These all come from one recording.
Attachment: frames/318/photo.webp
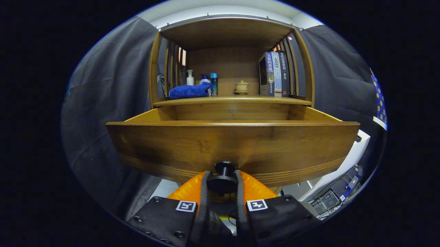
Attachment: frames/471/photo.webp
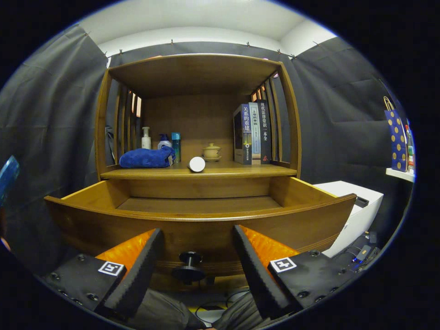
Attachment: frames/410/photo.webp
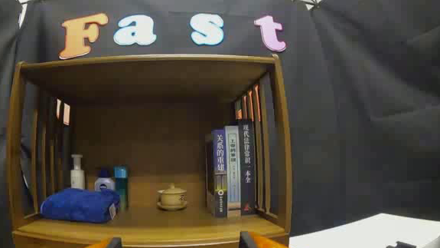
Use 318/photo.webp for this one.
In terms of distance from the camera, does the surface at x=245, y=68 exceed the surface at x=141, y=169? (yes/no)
yes
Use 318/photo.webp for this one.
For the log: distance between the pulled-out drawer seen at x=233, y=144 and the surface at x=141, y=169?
0.208 m
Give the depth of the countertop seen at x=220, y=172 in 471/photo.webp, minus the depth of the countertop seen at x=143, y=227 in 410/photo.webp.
-0.135 m
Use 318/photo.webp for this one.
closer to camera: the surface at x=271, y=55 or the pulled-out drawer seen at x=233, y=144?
the pulled-out drawer seen at x=233, y=144
